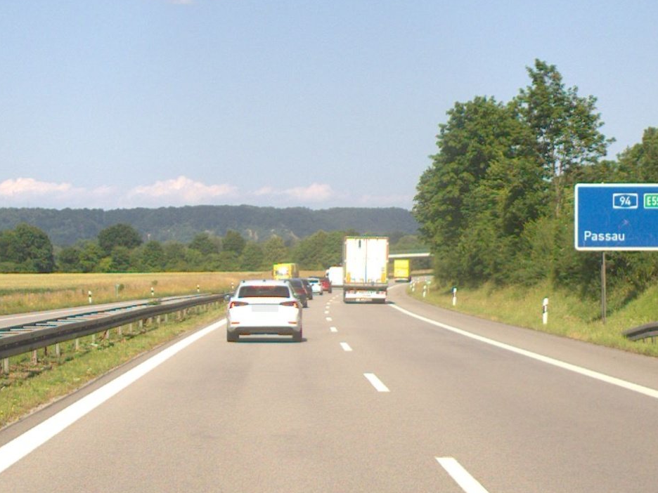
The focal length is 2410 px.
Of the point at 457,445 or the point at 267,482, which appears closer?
the point at 267,482

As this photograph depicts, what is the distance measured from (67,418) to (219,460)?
18.5 ft

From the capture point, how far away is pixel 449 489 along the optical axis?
1715 centimetres

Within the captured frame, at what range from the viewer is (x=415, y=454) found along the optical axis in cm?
2001

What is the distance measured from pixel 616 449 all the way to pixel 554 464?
2059 millimetres

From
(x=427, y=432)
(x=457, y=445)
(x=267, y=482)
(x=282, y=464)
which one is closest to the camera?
(x=267, y=482)

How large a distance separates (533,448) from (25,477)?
5.20 meters

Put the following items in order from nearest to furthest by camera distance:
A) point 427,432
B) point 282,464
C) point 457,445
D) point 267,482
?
point 267,482, point 282,464, point 457,445, point 427,432

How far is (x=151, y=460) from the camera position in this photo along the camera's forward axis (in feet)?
63.8

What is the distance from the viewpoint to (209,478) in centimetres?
1777

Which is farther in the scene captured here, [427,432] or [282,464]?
[427,432]

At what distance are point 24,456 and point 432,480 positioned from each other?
141 inches

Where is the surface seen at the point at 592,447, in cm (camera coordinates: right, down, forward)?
(233, 176, 2121)

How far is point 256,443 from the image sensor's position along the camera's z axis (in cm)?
2138

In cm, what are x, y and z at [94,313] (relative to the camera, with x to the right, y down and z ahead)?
(-467, 133, 4786)

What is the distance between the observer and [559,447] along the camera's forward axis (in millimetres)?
21204

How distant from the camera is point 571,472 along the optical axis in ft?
60.3

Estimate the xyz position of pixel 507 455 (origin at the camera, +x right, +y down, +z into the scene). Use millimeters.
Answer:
(1506, 1749, 20276)

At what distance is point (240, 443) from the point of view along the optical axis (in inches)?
842

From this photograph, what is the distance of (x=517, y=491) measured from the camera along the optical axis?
16.9 metres

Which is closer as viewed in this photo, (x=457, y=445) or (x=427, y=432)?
(x=457, y=445)

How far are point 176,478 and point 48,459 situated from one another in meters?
1.92

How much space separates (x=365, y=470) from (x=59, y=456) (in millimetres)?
2634
